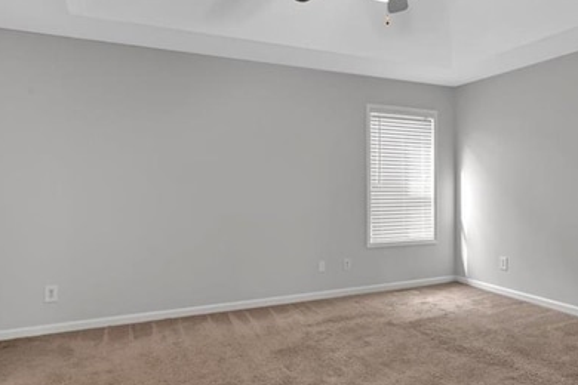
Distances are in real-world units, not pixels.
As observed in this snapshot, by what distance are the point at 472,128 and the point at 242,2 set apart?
3.34 meters

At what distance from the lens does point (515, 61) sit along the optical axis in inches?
181

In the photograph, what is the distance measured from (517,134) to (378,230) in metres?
1.92

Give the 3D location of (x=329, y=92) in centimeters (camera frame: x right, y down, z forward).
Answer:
(48, -113, 509)

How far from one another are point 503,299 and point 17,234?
4795mm

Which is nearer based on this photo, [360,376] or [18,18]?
[360,376]

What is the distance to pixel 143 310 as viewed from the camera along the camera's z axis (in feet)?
14.3

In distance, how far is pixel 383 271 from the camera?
17.6ft

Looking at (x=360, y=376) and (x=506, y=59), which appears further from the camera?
(x=506, y=59)

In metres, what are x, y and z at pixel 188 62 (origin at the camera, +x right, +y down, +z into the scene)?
(-0.96, -1.27, 4.51)

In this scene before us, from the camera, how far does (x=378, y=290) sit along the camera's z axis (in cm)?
532

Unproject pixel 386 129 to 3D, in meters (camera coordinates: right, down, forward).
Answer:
(1.19, -0.77, 5.42)

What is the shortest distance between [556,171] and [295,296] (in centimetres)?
304

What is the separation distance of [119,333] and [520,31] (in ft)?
14.5

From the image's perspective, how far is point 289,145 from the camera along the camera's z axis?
4908mm

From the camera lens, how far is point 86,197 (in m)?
4.19

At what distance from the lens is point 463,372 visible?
10.0ft

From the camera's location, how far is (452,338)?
146 inches

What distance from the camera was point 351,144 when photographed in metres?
5.21

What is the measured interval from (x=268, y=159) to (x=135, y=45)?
166cm

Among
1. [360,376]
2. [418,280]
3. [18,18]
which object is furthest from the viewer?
[418,280]

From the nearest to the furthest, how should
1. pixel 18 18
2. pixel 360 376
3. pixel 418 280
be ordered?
pixel 360 376, pixel 18 18, pixel 418 280

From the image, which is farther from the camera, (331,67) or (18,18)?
(331,67)
